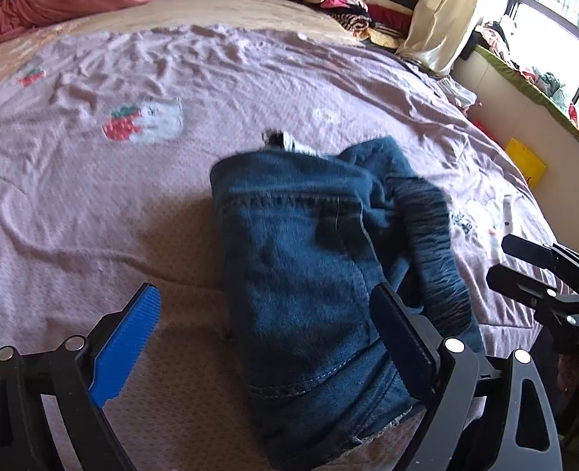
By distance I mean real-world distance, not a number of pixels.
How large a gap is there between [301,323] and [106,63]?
46.2 centimetres

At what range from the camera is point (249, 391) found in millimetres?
116

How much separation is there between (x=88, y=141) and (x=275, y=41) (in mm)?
514

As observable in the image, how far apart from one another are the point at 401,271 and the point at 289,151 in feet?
0.31

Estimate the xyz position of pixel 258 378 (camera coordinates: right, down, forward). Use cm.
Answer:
(-1.3, 6.4, 11.3)

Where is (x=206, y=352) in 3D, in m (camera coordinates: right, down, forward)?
(-0.044, 0.064, 0.138)

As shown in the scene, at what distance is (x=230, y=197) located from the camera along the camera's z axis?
0.469 feet

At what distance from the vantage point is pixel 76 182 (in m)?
0.18

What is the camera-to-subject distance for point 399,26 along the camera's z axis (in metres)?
1.31

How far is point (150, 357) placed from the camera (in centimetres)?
12.9

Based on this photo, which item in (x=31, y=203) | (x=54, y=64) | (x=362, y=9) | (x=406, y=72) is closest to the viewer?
(x=31, y=203)

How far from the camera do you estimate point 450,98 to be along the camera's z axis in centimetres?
119.5

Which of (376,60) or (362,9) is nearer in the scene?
(376,60)

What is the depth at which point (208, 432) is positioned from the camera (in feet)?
0.37

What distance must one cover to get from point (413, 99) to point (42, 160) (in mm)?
548

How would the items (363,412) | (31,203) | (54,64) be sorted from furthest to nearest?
(54,64)
(31,203)
(363,412)

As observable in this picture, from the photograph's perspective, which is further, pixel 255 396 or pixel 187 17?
pixel 187 17

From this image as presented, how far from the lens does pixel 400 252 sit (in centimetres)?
15.0

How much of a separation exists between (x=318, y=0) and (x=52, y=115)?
169.6cm

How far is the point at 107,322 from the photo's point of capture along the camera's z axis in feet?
0.25

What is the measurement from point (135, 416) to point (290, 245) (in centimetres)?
12.5

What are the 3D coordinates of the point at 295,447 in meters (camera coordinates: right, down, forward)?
(0.005, 0.096, 0.099)
